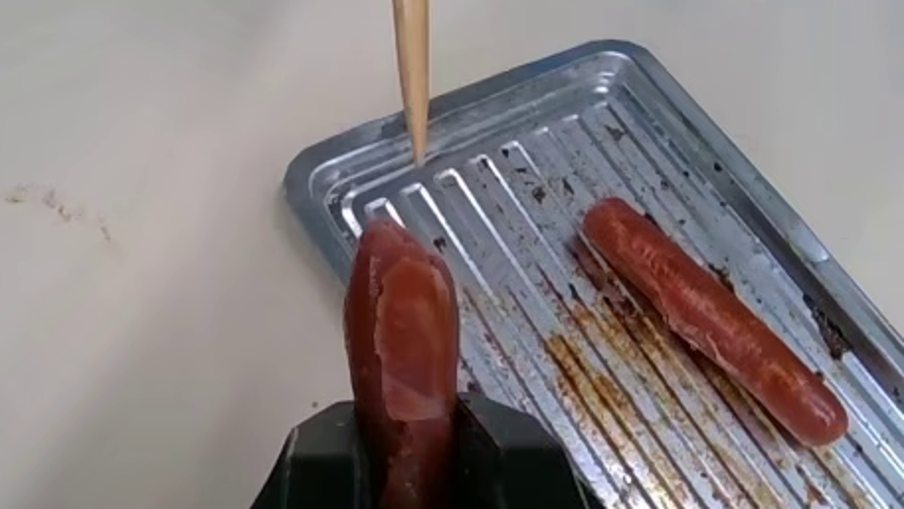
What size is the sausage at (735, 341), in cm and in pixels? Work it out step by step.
Real size ≈ 9.2 cm
Edge pixels: (591, 209), (839, 437)
Size in pixels = sqrt((839 - 591)^2 + (437 - 209)^2) = 337 px
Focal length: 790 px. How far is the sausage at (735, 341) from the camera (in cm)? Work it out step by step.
Depth = focal length * real size / size in pixels = 790 * 9.2 / 337 = 21.6 cm
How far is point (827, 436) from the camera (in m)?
0.210
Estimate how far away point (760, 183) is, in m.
0.243
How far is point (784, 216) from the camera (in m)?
0.239
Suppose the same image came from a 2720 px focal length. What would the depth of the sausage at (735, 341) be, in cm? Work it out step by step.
Depth = focal length * real size / size in pixels = 2720 * 9.2 / 337 = 74.3 cm
